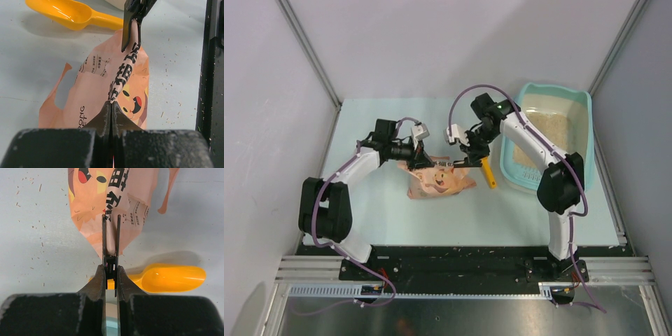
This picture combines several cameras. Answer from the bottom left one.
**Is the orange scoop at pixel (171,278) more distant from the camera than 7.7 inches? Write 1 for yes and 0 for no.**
1

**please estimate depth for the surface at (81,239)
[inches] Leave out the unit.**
11.3

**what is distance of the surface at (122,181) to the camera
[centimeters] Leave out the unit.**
12.5

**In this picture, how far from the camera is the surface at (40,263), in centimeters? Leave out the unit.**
30.3

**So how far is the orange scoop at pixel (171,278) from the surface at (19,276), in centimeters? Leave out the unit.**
33.6

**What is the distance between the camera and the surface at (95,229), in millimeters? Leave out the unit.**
180

